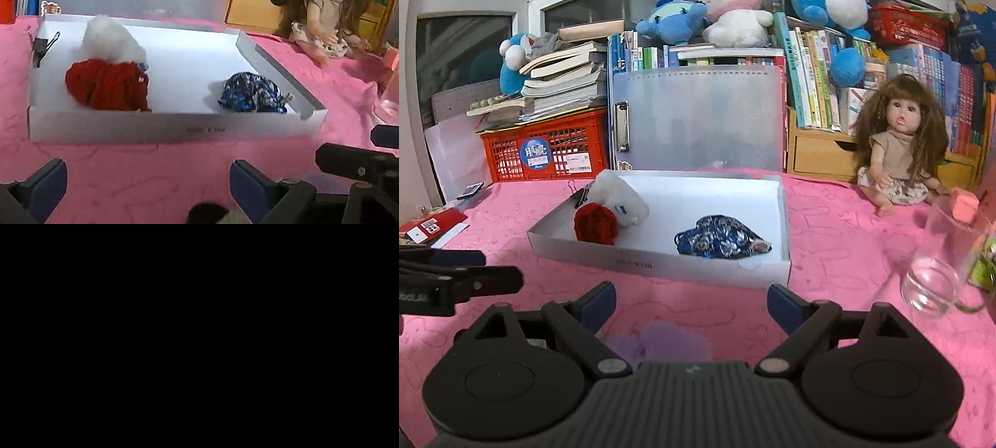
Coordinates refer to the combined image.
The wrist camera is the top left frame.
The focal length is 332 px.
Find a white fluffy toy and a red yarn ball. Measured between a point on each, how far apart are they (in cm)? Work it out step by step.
White fluffy toy: at (110, 42), depth ≈ 31.6 cm
Red yarn ball: at (107, 87), depth ≈ 28.5 cm
Offset in the image plane ≈ 4.2 cm
Depth offset = 31.6 − 28.5 = 3.1 cm
Distance = √(offset in the image plane² + depth offset²) = √(4.2² + 3.1²) = 5.2 cm
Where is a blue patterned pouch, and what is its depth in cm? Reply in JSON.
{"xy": [254, 93], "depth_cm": 31.7}
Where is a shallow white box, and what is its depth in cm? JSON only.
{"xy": [152, 126], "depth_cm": 27.6}
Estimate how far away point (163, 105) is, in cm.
33.9
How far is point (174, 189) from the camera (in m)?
0.244
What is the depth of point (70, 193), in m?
0.220
